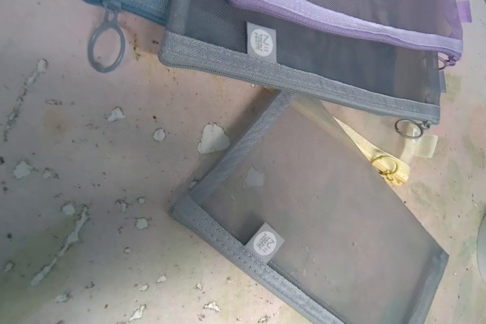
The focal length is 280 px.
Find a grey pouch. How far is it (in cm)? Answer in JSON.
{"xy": [347, 257], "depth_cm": 22.1}
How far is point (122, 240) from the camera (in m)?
0.151
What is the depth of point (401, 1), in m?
0.236
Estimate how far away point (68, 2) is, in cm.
14.3
